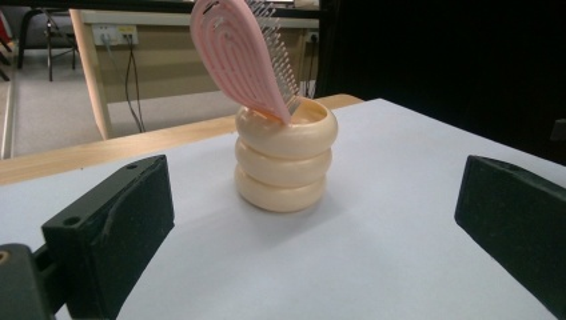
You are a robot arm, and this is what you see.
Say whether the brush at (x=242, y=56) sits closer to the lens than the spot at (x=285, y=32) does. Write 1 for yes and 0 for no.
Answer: 1
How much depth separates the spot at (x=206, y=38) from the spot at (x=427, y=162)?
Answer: 227 millimeters
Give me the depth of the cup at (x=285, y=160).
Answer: 272 millimeters
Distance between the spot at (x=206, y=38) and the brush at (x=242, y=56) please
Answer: 32 millimeters
